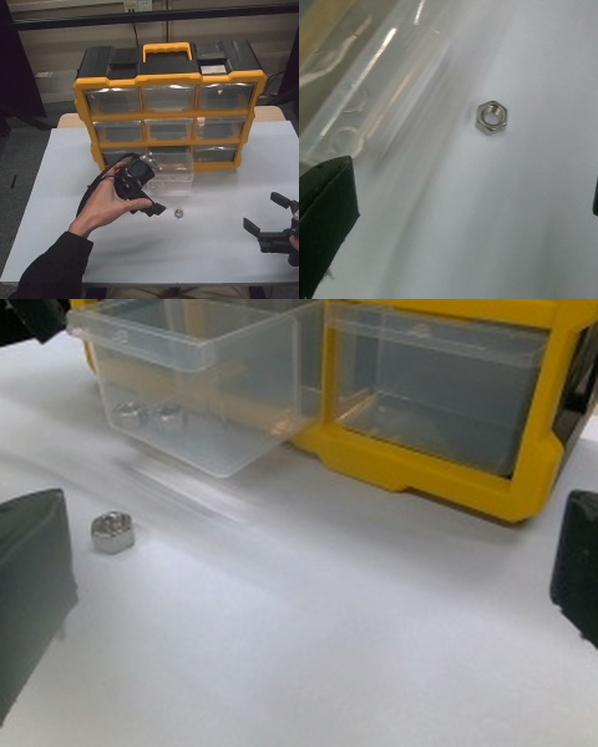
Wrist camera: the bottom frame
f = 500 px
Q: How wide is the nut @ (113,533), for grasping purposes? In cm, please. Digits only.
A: 2.1
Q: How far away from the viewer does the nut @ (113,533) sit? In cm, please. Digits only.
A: 25.5
